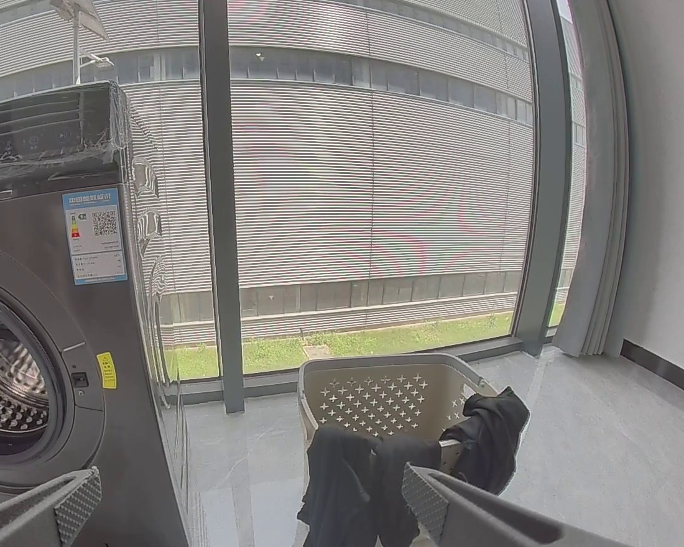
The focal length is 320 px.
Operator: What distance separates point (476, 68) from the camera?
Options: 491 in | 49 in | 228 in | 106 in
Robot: 49 in
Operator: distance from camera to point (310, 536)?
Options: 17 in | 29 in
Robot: 17 in
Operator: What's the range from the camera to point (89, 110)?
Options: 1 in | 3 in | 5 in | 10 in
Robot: 10 in
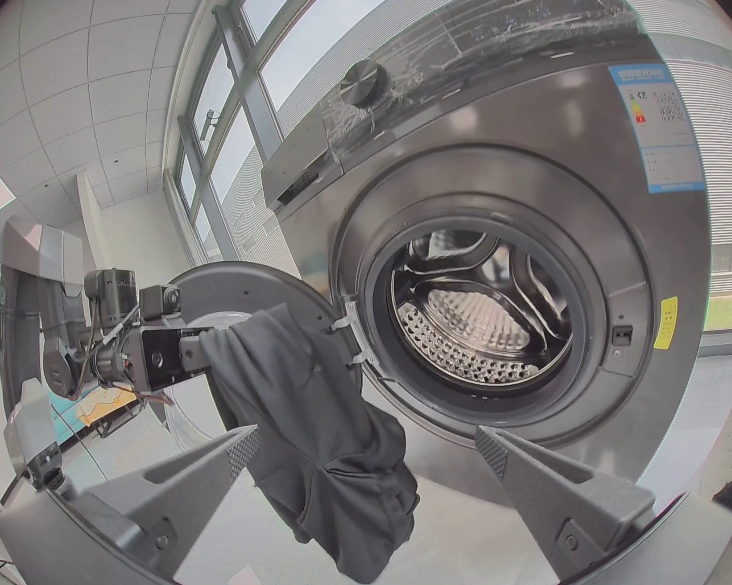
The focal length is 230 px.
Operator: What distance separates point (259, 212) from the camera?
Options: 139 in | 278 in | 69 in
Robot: 69 in
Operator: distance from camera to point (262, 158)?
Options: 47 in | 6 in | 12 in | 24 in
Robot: 47 in
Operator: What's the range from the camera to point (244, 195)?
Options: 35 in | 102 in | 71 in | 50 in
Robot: 71 in
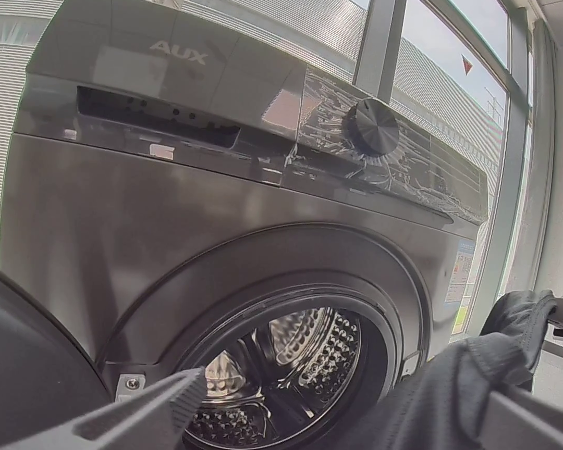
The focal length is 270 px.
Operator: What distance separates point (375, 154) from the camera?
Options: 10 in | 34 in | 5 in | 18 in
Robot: 10 in
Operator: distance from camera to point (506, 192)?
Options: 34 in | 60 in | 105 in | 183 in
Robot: 60 in
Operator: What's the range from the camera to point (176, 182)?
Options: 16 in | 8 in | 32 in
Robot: 8 in
